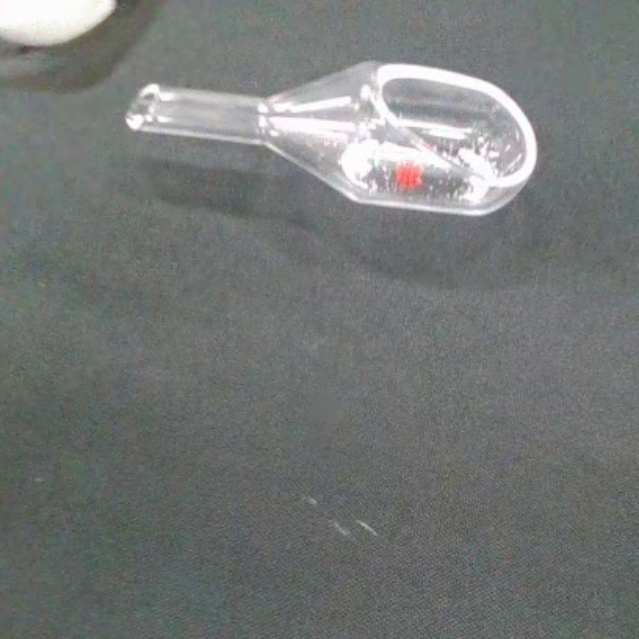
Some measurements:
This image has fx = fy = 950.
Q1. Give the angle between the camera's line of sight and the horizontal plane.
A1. 61 deg

